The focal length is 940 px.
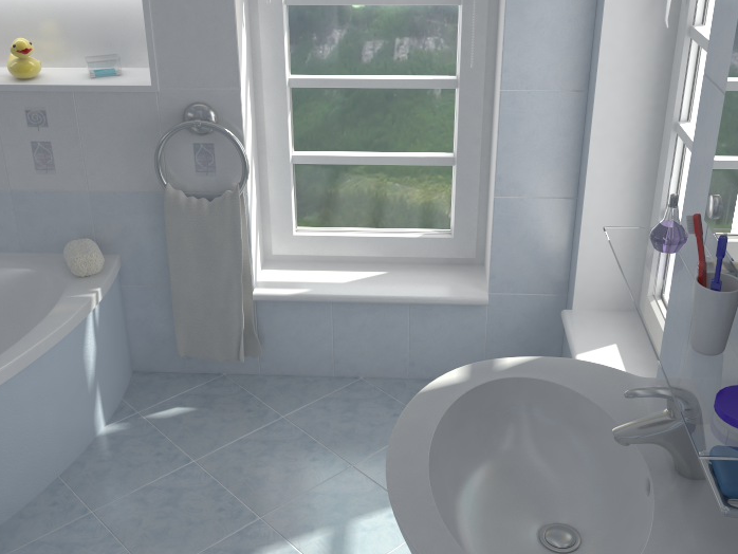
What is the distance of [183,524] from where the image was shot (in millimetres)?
2549

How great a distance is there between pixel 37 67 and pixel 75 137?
24cm

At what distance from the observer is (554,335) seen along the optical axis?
10.1ft

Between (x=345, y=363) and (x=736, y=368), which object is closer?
(x=736, y=368)

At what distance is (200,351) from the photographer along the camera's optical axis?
310cm

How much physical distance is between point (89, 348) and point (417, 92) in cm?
127

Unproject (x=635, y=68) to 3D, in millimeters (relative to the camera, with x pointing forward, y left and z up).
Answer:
(2568, -730, 571)

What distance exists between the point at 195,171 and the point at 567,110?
3.72 feet

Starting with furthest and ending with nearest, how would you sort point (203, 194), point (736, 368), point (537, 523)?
point (203, 194)
point (537, 523)
point (736, 368)

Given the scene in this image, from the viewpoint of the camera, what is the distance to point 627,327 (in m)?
2.82

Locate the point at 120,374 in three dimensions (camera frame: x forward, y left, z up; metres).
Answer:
(3.06, 0.81, -0.32)

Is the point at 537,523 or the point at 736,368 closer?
the point at 736,368

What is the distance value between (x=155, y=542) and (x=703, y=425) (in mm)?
1774

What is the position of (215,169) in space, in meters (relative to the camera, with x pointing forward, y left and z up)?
(2.87, 0.47, 0.33)

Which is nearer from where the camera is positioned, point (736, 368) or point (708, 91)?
point (736, 368)

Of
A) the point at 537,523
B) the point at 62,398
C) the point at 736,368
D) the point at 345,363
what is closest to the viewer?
the point at 736,368

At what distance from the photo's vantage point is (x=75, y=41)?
9.55 feet

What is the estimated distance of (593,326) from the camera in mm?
2829

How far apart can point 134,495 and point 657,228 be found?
1.76 m

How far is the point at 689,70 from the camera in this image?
242 cm

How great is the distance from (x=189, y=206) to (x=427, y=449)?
160cm

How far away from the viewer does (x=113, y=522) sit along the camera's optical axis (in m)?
2.56

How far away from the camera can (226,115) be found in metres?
2.79
